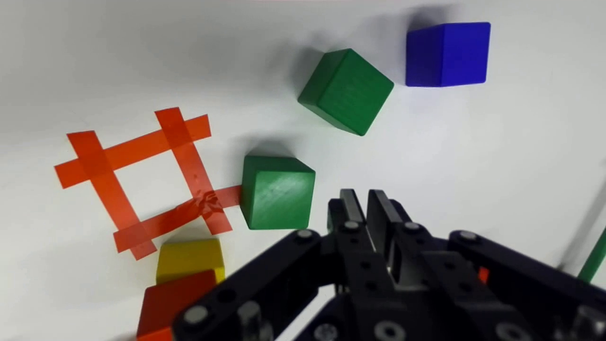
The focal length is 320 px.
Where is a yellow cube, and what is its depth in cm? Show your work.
Location: (190, 257)
Edge pixels: (158, 262), (223, 261)
Size in pixels = sqrt((223 - 158)^2 + (262 - 261)^2) = 65 px
Real size: about 5.0 cm
Depth = focal length * real size / size in pixels = 320 * 5.0 / 65 = 24.6 cm
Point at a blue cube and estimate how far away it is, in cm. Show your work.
Location: (447, 46)
Edge pixels: (448, 23), (448, 85)
Size in pixels = 85 - 23 = 62 px
Real size: about 4.9 cm
Depth = focal length * real size / size in pixels = 320 * 4.9 / 62 = 25.3 cm
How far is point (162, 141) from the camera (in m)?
0.260
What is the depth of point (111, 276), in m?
0.275
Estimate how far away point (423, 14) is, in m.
0.304
